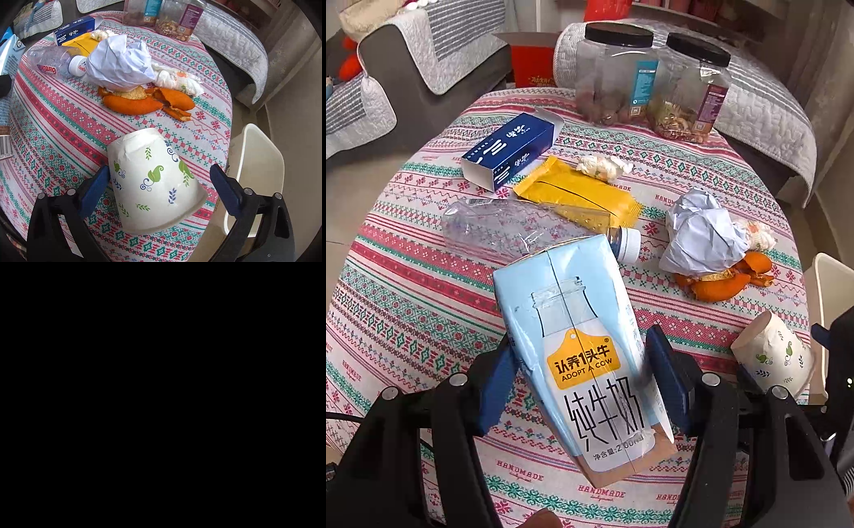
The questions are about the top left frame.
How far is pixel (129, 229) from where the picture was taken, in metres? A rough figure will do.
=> It's roughly 0.07 metres from the lens.
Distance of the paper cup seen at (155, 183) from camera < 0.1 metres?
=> yes
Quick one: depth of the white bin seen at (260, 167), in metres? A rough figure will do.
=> That's 0.28 metres.
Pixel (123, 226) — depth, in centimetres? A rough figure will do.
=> That's 8 centimetres.
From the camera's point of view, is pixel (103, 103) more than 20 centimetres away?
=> no
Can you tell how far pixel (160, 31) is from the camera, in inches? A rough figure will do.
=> Pixel (160, 31) sits about 10 inches away.
